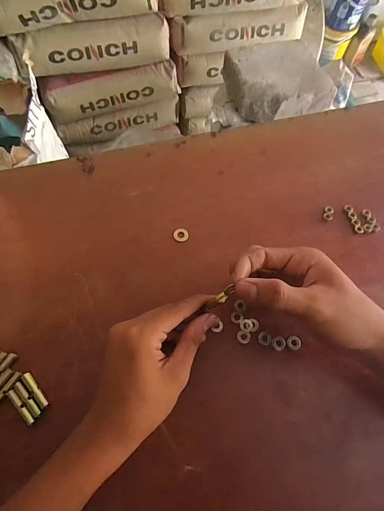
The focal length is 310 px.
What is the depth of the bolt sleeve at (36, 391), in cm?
28.4
